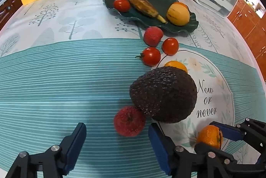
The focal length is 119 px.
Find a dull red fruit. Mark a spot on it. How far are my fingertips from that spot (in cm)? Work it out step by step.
Where the fingertips would meet: pixel (115, 125), depth ≈ 13.1 cm
Dull red fruit: pixel (129, 121), depth ≈ 11.2 cm
Ahead = object depth - fingertip depth = 11.2 - 13.1 = -1.9 cm
Right of the fingertips ≈ 1.3 cm
Down from the fingertips ≈ -1.0 cm
Distance = √(ahead² + right² + down²) = √((-1.9)² + 1.3² + (-1.0)²) = 2.5 cm
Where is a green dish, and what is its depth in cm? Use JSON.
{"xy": [190, 25], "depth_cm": 19.8}
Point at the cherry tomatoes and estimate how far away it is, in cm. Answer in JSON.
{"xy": [151, 55], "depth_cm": 15.0}
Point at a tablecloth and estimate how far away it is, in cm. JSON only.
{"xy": [39, 87], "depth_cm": 14.9}
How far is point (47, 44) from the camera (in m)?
0.179
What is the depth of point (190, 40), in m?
0.203
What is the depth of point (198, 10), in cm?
28.7
